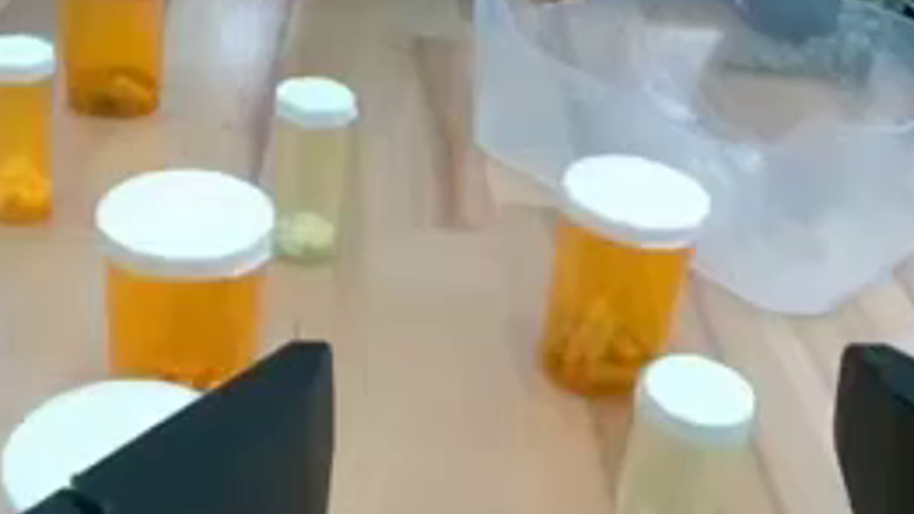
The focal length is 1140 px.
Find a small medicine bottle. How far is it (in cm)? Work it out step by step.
Position in the image: (635, 204)
Edges: (608, 393), (642, 158)
Size in the image = √((642 − 608)² + (393 − 158)²) = 237 px
Real size ≈ 7.6 cm
Distance = focal length × real size ÷ size in the image = 1140 × 7.6 ÷ 237 = 36.6 cm
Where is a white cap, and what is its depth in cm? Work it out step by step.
Position in the image: (187, 218)
Edges: (96, 223), (274, 223)
Size in the image = 274 − 96 = 178 px
Real size ≈ 4.6 cm
Distance = focal length × real size ÷ size in the image = 1140 × 4.6 ÷ 178 = 29.5 cm
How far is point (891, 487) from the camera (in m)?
0.094
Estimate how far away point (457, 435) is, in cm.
34.3
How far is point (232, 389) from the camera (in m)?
0.093
